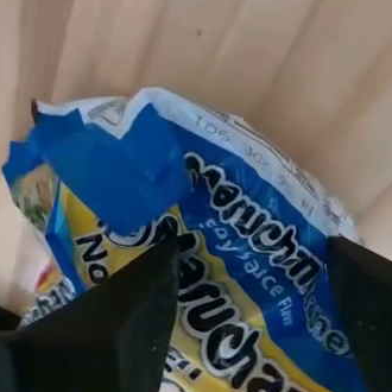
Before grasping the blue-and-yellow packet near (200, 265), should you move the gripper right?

No

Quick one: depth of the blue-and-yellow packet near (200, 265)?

10.2 centimetres

